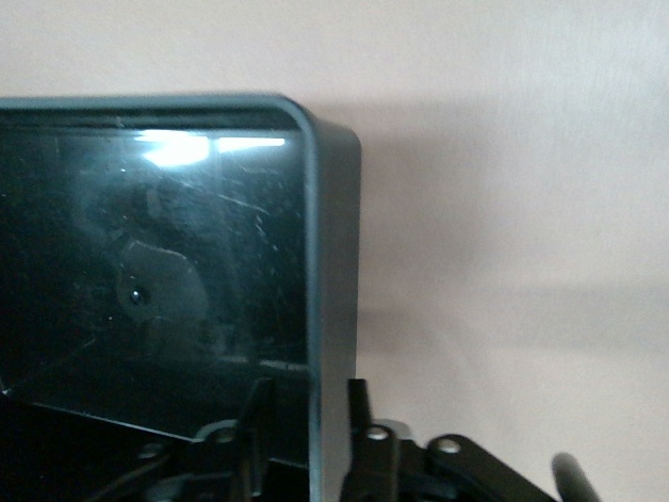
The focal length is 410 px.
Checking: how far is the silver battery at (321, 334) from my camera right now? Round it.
Silver battery not found
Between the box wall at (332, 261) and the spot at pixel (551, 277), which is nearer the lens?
The box wall at (332, 261)
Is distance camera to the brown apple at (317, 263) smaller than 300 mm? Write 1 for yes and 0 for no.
Brown apple not visible
